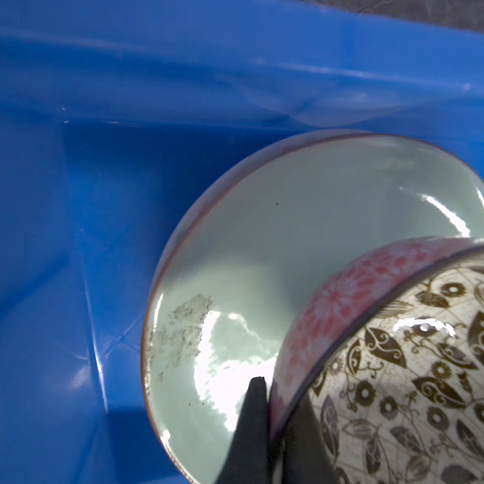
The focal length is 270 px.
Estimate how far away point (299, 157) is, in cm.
11.1
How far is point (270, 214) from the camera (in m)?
0.120
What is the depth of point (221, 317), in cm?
13.1
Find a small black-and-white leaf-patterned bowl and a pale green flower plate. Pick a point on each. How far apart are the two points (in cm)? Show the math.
Small black-and-white leaf-patterned bowl: pixel (466, 356), depth: about 12.0 cm
Pale green flower plate: pixel (277, 251), depth: about 12.9 cm
Gap in the image plane: about 9.3 cm
Depth gap = 12.9 - 12.0 = 0.9 cm
Total distance = sqrt(gap in the image plane^2 + depth gap^2) = sqrt(9.3^2 + 0.9^2) = 9.3 cm
